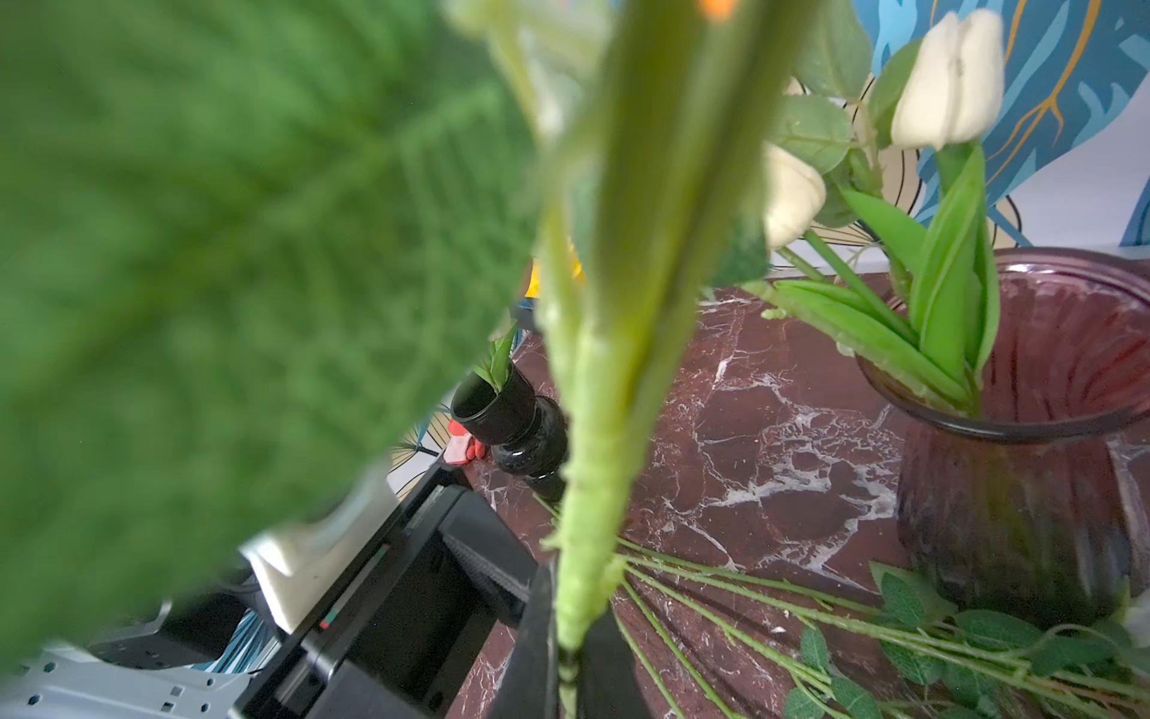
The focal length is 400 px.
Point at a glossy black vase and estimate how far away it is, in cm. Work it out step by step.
Location: (513, 420)
Opposite edges: (493, 458), (552, 399)
Size in the image = sqrt((552 - 493)^2 + (458 - 399)^2) = 83 px
Real size: about 9.9 cm
Distance = focal length * real size / size in the image = 400 * 9.9 / 83 = 47.7 cm
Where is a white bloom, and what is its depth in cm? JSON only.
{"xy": [948, 108], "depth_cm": 15.6}
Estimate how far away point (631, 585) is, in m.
0.413
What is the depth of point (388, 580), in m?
0.143
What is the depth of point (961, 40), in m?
0.155
